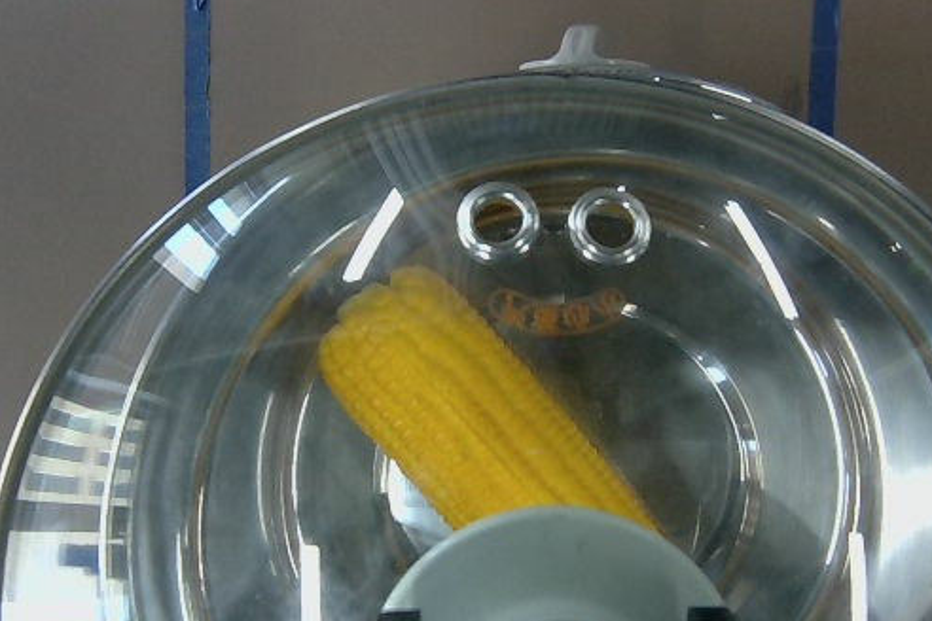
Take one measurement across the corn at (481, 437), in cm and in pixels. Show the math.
True size ≈ 4.7 cm
Endpoints: (422, 491), (541, 383)
Apparent size = √((541 − 422)² + (491 − 383)²) = 161 px
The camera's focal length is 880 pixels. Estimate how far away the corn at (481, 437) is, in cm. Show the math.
Distance = focal length × true size / apparent size = 880 × 4.7 / 161 = 25.7 cm
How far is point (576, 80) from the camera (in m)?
0.206
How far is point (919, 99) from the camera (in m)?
0.332
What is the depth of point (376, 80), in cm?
34.0
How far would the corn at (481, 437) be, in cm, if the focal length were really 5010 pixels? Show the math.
Distance = focal length × true size / apparent size = 5010 × 4.7 / 161 = 146.3 cm
